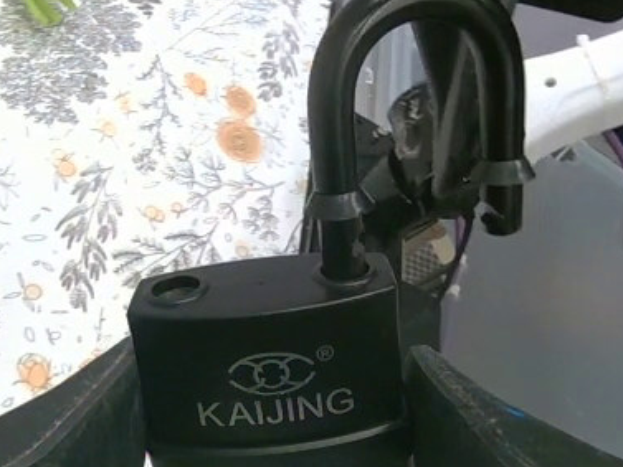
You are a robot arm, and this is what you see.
distance from camera to the point at 48,215? Answer in a sentence.
The depth at the point at 48,215 is 38.9 cm.
How far does the camera sit from the point at 202,55? Answer in a sentence.
From where the picture was taken, the point at 202,55 is about 52.9 cm away.
For this image, determine the depth of the point at 437,273. Answer in a sentence.
From the viewpoint of this photo, the point at 437,273 is 56.6 cm away.
depth of the point at 207,259
Answer in a sentence.
The depth at the point at 207,259 is 44.0 cm.
The point at 101,281 — depth? Answer in a sentence.
The point at 101,281 has a depth from the camera of 38.8 cm.
The point at 304,401 is how far from the point at 334,296? Answer in a sentence.
The direct distance between the point at 334,296 and the point at 304,401 works out to 2.2 cm.
Tell me the distance from the camera to the point at 334,296. Answer in a sentence.
Measured from the camera, the point at 334,296 is 12.1 cm away.
How far are the point at 202,55 and the point at 101,281 from each other? Answer in a sentence.
The actual distance between the point at 202,55 and the point at 101,281 is close to 22.6 cm.
